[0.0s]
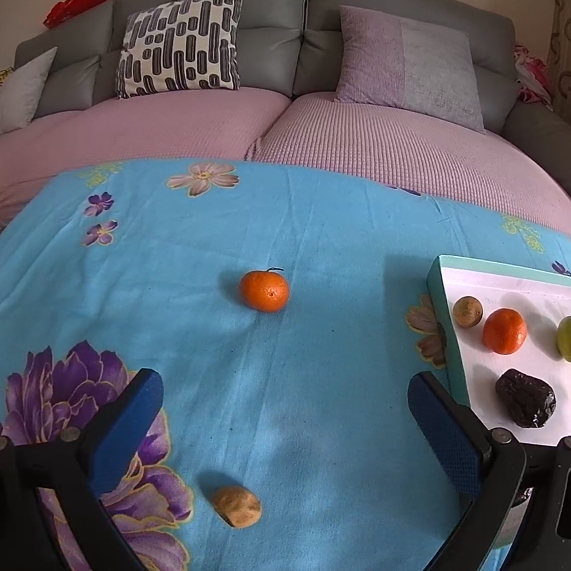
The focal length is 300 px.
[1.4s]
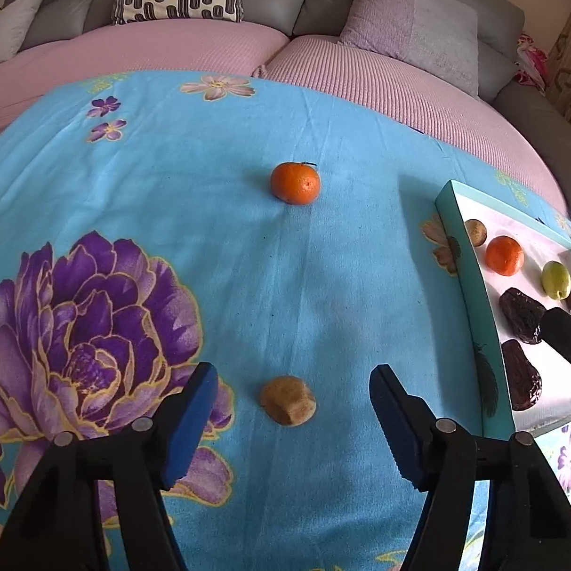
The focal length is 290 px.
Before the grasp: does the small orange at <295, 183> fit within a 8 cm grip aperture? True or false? True
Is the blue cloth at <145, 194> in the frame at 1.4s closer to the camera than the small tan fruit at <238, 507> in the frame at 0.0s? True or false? False
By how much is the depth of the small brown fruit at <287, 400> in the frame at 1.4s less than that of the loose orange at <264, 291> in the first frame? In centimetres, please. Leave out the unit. 8.0
